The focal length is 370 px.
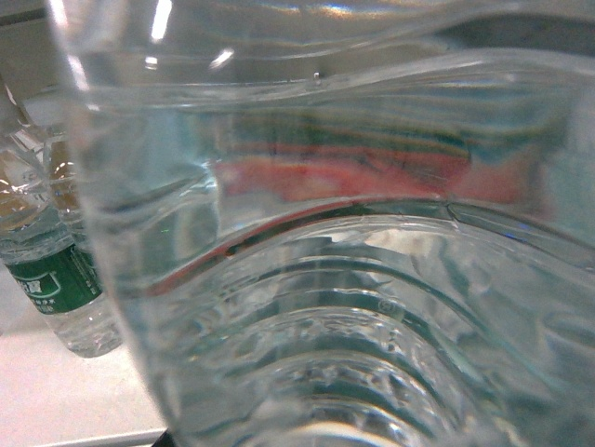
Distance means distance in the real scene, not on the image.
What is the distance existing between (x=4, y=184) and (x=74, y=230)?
53mm

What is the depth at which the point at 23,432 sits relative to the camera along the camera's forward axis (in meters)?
0.292

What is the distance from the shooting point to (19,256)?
0.890 feet

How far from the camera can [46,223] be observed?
0.271 m

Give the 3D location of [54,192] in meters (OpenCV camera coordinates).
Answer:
(-0.173, -0.029, 0.257)

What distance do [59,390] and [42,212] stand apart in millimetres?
162

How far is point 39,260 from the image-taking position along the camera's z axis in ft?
0.907

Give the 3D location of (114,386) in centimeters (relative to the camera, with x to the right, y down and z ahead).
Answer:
(-16.0, 12.9, 31.4)

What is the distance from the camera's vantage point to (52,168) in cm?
24.6

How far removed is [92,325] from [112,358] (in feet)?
0.134

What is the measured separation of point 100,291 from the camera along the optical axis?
0.315 meters

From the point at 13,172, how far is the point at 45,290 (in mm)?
92

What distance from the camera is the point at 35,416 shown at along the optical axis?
302mm

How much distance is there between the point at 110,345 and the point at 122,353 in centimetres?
1.3

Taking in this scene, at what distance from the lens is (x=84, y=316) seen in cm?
31.3

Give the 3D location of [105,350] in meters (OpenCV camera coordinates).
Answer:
(-0.182, 0.107, 0.340)

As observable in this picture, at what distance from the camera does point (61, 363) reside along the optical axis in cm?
34.6
